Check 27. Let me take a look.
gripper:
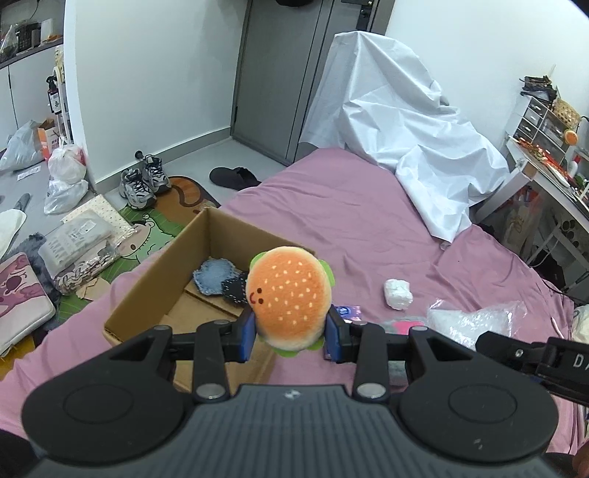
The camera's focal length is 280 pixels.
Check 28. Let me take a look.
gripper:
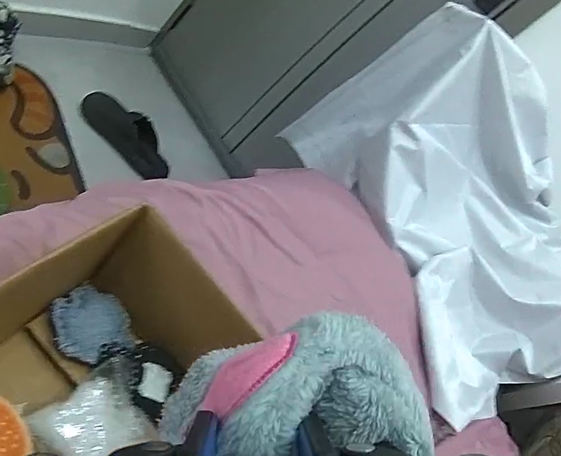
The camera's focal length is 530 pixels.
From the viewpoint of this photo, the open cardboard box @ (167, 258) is 335 mm away.
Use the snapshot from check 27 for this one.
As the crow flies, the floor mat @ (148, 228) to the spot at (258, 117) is 887 mm.
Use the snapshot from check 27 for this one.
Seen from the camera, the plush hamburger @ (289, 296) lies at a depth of 130 mm.
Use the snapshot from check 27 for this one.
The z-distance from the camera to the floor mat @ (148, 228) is 979 mm.
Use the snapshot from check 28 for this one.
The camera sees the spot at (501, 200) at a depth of 938 mm.
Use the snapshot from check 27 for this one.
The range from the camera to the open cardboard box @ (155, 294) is 276 mm.
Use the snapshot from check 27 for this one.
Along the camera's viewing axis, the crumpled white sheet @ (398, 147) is 691 mm out.
